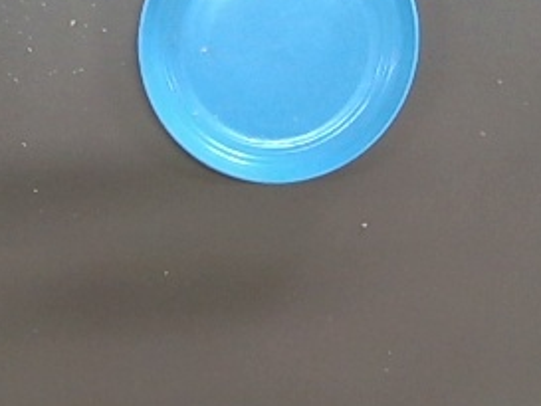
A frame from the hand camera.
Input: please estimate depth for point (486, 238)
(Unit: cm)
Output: Close to 63cm.
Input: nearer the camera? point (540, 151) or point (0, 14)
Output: point (0, 14)
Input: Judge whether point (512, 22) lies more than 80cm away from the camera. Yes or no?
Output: no
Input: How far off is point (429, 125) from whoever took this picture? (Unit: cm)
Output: Close to 60cm.
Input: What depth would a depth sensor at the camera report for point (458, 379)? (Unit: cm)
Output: I'd estimate 67cm.
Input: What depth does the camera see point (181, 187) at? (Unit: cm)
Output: Somewhere near 58cm.
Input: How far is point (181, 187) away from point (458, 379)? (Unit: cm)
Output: Close to 29cm.
